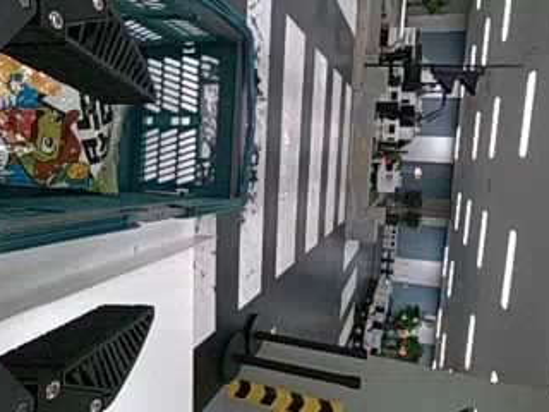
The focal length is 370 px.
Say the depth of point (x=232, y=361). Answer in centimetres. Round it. 253 cm.
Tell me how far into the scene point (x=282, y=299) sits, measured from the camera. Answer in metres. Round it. 3.58 m.
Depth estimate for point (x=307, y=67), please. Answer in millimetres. 3717 mm.
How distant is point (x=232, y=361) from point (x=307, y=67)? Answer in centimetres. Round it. 279 cm.
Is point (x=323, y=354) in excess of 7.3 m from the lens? Nope.
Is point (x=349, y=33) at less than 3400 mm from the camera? Nope.
